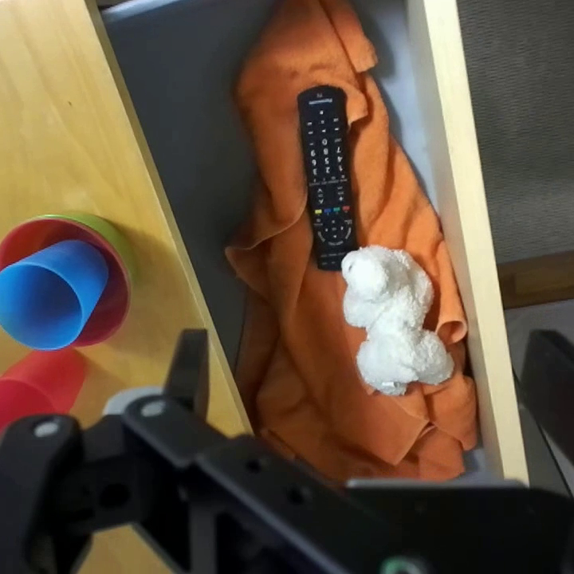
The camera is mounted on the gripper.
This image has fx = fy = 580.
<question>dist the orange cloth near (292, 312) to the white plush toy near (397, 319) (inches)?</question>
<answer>~5.5 inches</answer>
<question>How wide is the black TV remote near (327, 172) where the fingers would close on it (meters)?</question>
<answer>Roughly 0.050 meters.</answer>
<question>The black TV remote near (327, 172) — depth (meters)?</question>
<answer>0.661 meters.</answer>
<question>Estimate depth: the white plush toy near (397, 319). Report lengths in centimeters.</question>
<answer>It's about 64.7 centimeters away.</answer>
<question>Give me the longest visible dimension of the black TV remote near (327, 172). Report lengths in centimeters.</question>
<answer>It measures roughly 21.1 centimeters.</answer>
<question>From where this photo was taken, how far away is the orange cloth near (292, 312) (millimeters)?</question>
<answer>733 millimeters.</answer>
